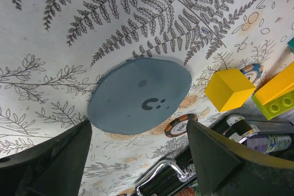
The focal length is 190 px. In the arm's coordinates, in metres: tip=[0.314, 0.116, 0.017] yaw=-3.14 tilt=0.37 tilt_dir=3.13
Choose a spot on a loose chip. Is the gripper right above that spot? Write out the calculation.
Loose chip: at (178, 125)
Where the gripper would land: (132, 111)
Offset right in the image ≈ 0.050 m
Offset up in the image ≈ -0.052 m
Image right, in the arm's axes = (cos(yaw), sin(yaw)) = (cos(-3.14), sin(-3.14)) = (-1.000, -0.002)
Image up, in the arm's axes = (-sin(yaw), cos(yaw)) = (0.002, -1.000)
Move = offset right × image right + offset up × image up = 0.050 × (-1.000, -0.002) + (-0.052) × (0.002, -1.000) = (-0.050, 0.052) m
Goal = tip + move = (0.314, 0.116) + (-0.050, 0.052) = (0.264, 0.168) m
Length of the move = √((-0.050)² + 0.052²) = 0.072 m
Lined up (within 0.02 m)? 0.072 ≥ 0.02, so no
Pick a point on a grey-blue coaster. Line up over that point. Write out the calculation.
Grey-blue coaster: at (140, 96)
Where the gripper would land: (132, 111)
Offset right in the image ≈ 0.007 m
Offset up in the image ≈ 0.016 m
Image right, in the arm's axes = (cos(yaw), sin(yaw)) = (cos(-3.14), sin(-3.14)) = (-1.000, -0.002)
Image up, in the arm's axes = (-sin(yaw), cos(yaw)) = (0.002, -1.000)
Move = offset right × image right + offset up × image up = 0.007 × (-1.000, -0.002) + 0.016 × (0.002, -1.000) = (-0.007, -0.016) m
Goal = tip + move = (0.314, 0.116) + (-0.007, -0.016) = (0.307, 0.100) m
Length of the move = √((-0.007)² + (-0.016)²) = 0.017 m
Lined up to begin with (within 0.02 m)? 0.017 < 0.02, so yes
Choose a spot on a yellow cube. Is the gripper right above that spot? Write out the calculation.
Yellow cube: at (229, 89)
Where the gripper would land: (132, 111)
Offset right in the image ≈ 0.074 m
Offset up in the image ≈ 0.015 m
Image right, in the arm's axes = (cos(yaw), sin(yaw)) = (cos(-3.14), sin(-3.14)) = (-1.000, -0.002)
Image up, in the arm's axes = (-sin(yaw), cos(yaw)) = (0.002, -1.000)
Move = offset right × image right + offset up × image up = 0.074 × (-1.000, -0.002) + 0.015 × (0.002, -1.000) = (-0.074, -0.015) m
Goal = tip + move = (0.314, 0.116) + (-0.074, -0.015) = (0.240, 0.101) m
Length of the move = √((-0.074)² + (-0.015)²) = 0.076 m
Lined up (within 0.02 m)? 0.076 ≥ 0.02, so no
